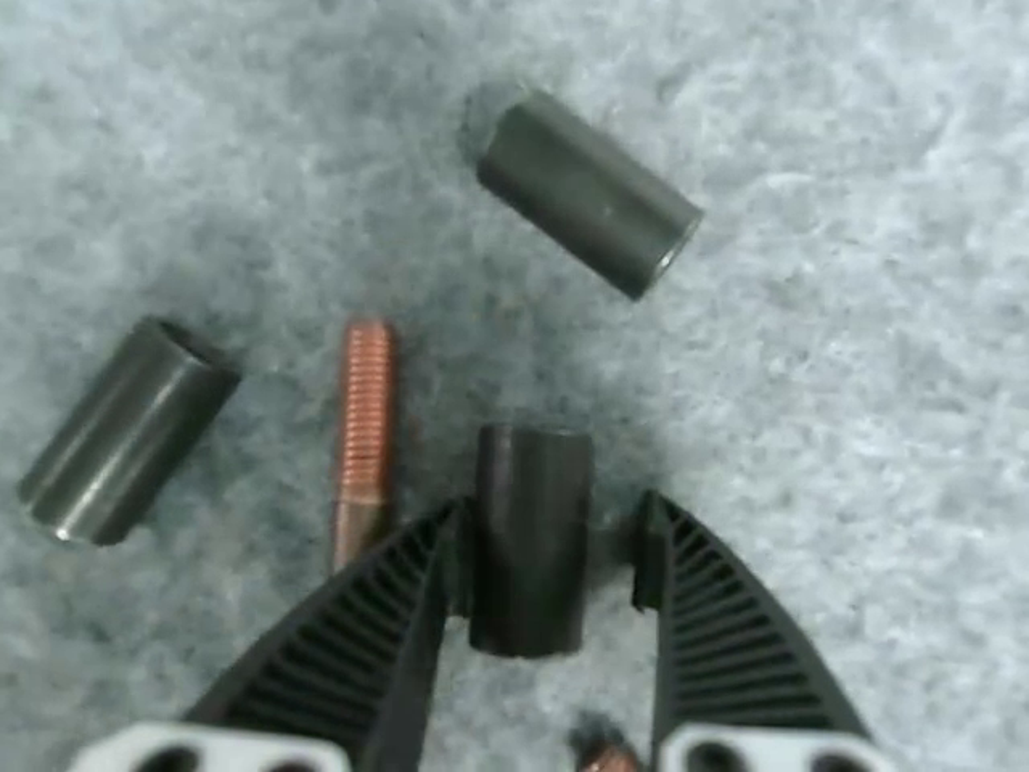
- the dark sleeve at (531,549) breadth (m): 0.017
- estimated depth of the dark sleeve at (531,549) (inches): 4.3
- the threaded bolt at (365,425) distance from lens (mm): 117
